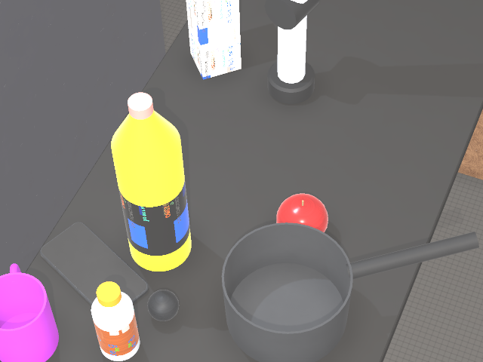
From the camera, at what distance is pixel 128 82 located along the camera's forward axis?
8.280 ft

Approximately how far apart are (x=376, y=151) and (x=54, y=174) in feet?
2.817

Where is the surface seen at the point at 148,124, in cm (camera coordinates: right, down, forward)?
(-11.3, -6.9, 135.1)

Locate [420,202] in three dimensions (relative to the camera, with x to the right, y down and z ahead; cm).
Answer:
(26.2, 3.1, 162.2)

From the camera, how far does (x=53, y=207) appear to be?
92.42 inches

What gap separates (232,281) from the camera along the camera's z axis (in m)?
1.509

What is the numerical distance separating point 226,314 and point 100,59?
998 mm

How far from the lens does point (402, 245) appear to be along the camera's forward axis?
62.11 inches

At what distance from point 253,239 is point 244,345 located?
14.2cm

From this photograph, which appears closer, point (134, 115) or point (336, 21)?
point (134, 115)

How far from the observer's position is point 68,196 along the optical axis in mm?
2403

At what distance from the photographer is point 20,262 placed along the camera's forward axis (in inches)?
89.80

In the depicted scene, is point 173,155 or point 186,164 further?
point 186,164

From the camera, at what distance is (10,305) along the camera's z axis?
4.898ft

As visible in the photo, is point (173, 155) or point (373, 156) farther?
point (373, 156)

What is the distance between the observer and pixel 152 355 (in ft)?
4.856

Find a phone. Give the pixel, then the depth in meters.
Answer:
[90,264], 1.560 meters

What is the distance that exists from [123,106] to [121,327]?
1.188m
